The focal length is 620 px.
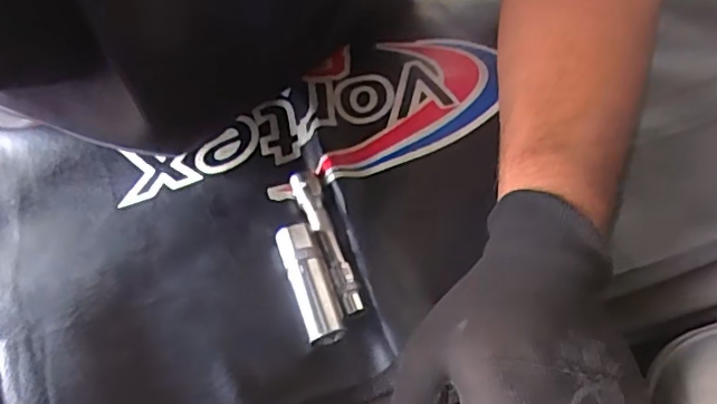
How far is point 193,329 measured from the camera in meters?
0.337

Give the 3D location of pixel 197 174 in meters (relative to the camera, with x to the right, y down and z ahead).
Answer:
(-0.100, -0.017, 0.387)

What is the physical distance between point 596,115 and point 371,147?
0.134m

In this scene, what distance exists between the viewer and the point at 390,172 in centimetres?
38.2

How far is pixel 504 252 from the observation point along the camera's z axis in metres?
0.309

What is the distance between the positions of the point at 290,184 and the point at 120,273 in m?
0.109

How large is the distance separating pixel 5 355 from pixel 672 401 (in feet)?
1.086

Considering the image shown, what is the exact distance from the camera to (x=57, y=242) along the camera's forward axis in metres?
0.359

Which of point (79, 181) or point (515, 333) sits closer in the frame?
point (515, 333)

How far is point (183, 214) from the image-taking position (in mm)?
371

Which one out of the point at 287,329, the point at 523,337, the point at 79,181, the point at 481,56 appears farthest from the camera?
the point at 481,56

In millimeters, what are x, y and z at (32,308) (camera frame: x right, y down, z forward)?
(-172, 56, 329)

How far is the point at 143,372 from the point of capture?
32.3 cm

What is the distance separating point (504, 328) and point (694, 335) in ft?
0.403

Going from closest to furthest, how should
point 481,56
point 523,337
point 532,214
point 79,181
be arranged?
point 523,337, point 532,214, point 79,181, point 481,56

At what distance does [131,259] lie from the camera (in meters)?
0.349

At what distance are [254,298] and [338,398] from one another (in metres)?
0.072

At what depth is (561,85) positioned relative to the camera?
34.2 cm

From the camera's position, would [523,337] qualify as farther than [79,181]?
No

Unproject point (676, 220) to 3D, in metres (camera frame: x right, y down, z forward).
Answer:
(0.190, 0.011, 0.373)

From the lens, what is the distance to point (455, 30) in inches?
18.07

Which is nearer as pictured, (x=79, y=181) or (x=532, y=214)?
(x=532, y=214)

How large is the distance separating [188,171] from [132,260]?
6.9cm
